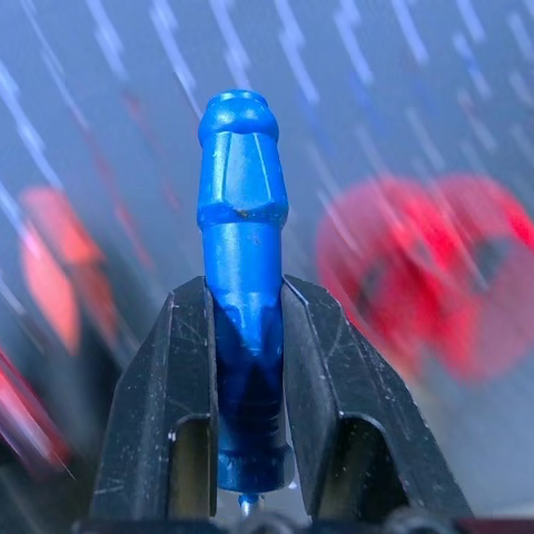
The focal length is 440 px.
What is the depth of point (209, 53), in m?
0.196
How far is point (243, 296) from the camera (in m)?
0.090
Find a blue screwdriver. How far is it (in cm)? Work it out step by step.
Pixel: (239, 322)
Edges: (240, 90), (247, 493)
Apparent size = sqrt((247 - 240)^2 + (493 - 90)^2) = 403 px
Physical size: about 8.9 cm
Distance from the camera = focal length * physical size / apparent size = 440 * 8.9 / 403 = 9.7 cm
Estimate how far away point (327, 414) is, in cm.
6.3
